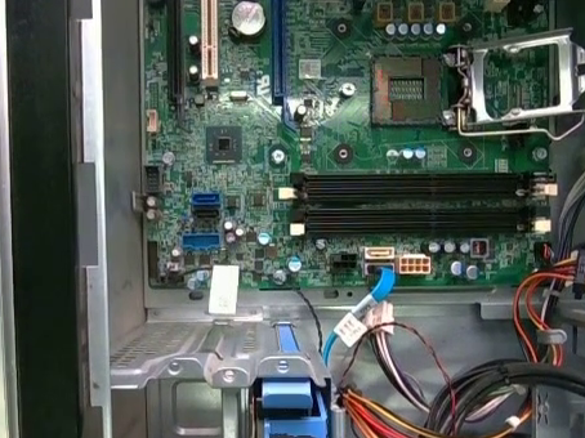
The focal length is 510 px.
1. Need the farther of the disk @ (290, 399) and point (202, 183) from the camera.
Point (202, 183) is deeper.
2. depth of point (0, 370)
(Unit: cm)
Close to 31.4 centimetres.
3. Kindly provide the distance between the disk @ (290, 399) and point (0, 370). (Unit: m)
That's roughly 0.247 metres.
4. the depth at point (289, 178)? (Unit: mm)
300 millimetres from the camera.
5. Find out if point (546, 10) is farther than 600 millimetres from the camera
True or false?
False.
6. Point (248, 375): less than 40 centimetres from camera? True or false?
True.
